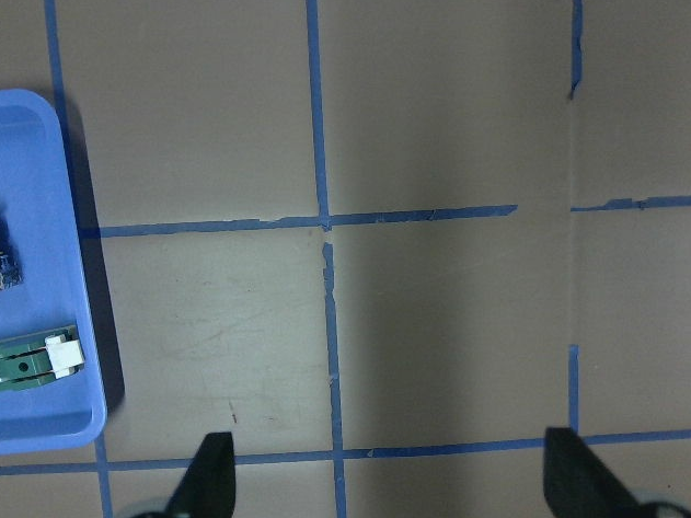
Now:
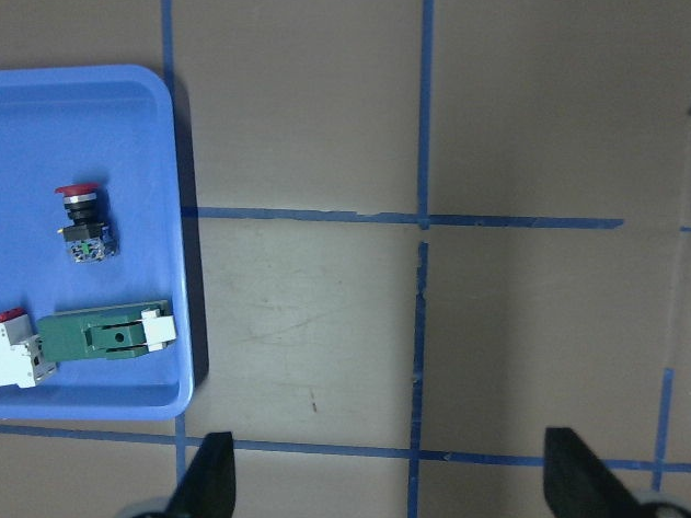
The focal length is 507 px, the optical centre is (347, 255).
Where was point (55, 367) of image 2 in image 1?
out of view
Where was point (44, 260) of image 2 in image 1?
out of view
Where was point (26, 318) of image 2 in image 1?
out of view
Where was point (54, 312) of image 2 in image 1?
out of view
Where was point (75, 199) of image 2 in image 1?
out of view
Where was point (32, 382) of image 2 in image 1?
out of view
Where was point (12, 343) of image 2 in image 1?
out of view
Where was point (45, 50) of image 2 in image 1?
out of view
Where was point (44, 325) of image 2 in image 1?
out of view
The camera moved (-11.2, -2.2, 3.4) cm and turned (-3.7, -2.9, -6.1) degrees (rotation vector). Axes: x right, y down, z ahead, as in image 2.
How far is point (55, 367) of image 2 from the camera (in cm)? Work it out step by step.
Match in image 1: out of view, so can't triangulate
Depth by eye ≈ 49.2 cm
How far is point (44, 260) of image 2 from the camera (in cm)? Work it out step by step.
Match in image 1: out of view, so can't triangulate
Depth by eye ≈ 48.0 cm
